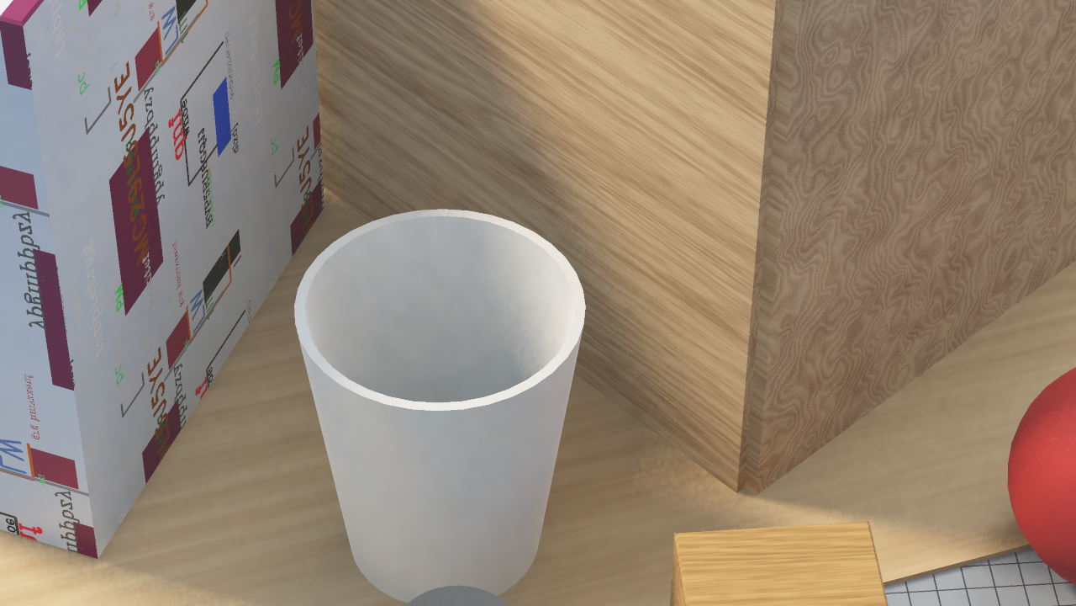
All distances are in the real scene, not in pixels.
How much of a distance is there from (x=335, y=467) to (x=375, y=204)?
0.522 feet

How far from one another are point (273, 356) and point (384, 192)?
7.0 centimetres

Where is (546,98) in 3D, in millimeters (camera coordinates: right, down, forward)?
(3, -60, 880)

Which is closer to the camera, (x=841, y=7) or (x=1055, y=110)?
(x=841, y=7)

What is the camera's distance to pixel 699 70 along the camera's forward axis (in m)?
0.82

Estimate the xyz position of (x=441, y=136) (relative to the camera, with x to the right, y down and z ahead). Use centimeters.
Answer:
(-3.0, -5.2, 93.5)

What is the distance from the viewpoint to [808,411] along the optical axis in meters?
0.90

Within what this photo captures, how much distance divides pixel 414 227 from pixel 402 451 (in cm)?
7.4

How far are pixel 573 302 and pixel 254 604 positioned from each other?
0.14m

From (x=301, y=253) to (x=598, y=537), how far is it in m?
0.16

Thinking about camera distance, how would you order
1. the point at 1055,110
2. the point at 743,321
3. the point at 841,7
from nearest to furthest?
the point at 841,7 → the point at 743,321 → the point at 1055,110

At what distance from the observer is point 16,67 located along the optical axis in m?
0.76

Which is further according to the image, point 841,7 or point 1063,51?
point 1063,51

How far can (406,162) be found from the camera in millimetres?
959

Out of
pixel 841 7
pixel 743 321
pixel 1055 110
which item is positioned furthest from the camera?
pixel 1055 110

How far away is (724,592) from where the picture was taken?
0.81 meters

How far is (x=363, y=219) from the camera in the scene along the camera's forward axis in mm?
996

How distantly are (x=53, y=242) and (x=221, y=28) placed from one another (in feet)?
0.34

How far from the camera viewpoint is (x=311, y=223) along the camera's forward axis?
991mm

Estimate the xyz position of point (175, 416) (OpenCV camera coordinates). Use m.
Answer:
(-0.111, 0.035, 0.917)

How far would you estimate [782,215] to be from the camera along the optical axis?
82.9 centimetres

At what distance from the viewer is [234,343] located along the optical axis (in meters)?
0.95
